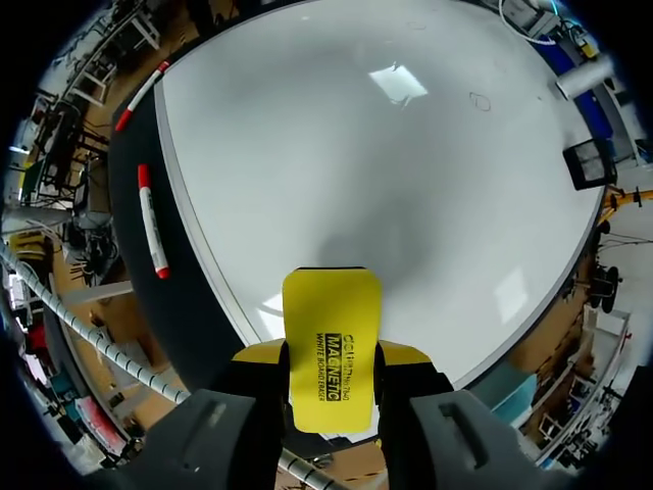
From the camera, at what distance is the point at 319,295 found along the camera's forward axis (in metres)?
0.095

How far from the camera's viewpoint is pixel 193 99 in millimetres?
172

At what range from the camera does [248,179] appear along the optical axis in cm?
17.2

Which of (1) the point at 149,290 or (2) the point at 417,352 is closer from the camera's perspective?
(2) the point at 417,352

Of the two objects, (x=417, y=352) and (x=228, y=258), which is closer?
(x=417, y=352)

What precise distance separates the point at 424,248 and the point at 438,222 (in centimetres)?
2.7

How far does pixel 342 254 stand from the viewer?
0.563ft

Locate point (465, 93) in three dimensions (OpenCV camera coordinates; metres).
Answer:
(0.159, -0.186, 0.167)

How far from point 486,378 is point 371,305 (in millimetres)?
229

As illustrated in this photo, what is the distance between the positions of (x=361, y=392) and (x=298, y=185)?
15.5cm

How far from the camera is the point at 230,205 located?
0.566 ft

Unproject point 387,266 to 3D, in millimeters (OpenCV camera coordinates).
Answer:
(45, 14, 171)

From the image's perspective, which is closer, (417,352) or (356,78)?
(417,352)

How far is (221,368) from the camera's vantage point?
0.178m

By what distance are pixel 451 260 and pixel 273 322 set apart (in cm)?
16.5

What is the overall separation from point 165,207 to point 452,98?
33.8 centimetres

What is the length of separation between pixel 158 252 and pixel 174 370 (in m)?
0.148

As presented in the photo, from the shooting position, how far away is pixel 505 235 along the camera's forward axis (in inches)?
6.67

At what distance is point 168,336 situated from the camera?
0.182 meters

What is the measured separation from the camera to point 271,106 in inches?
6.73

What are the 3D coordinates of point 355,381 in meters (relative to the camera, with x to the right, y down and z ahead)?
(0.012, 0.065, 0.092)
